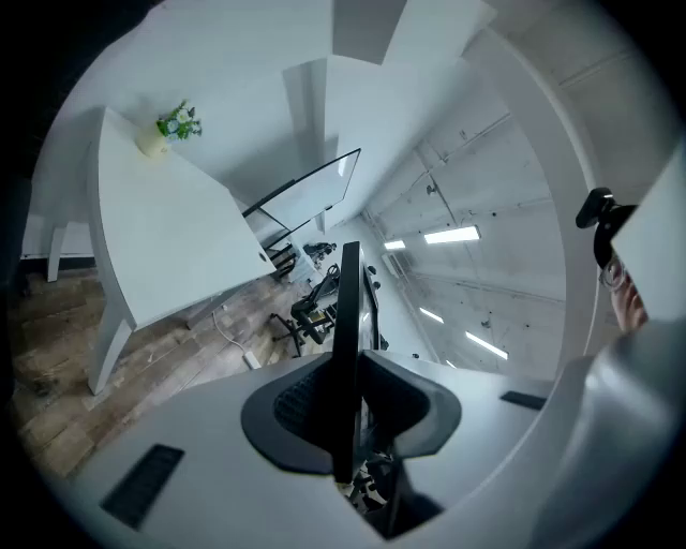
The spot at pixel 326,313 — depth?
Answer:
approx. 6.3ft
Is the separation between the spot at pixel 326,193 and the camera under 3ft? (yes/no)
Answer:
no
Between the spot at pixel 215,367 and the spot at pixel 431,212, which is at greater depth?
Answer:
the spot at pixel 431,212
